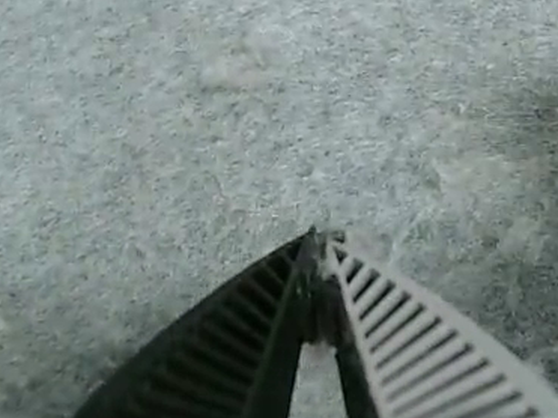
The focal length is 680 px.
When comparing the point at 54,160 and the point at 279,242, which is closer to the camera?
the point at 279,242

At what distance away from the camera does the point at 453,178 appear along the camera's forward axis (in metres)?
0.242

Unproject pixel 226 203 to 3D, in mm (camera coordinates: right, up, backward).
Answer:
(-19, 2, -257)

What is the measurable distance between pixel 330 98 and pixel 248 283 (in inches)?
6.83

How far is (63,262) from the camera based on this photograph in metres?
0.256

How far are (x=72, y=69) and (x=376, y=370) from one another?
0.273 metres

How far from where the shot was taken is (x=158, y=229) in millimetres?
256

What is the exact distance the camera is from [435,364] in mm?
93

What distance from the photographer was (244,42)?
31.6cm

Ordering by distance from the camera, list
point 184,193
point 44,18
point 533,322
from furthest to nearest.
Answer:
point 44,18 → point 184,193 → point 533,322

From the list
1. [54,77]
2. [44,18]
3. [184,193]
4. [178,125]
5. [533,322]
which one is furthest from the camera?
[44,18]

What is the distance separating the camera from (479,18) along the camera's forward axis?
29.5 centimetres

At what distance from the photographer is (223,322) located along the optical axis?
0.110 metres

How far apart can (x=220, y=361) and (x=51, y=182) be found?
8.06 inches

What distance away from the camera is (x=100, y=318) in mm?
238

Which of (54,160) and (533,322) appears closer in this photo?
(533,322)

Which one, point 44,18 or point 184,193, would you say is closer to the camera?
point 184,193

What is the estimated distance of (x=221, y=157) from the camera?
0.273 metres

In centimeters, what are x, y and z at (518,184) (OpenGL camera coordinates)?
(8.5, 0.9, -23.4)

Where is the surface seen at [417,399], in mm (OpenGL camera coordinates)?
(18, -24, -88)

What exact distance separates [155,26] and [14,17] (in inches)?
3.30

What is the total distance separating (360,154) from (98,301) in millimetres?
107

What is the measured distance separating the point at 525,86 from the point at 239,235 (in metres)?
0.128
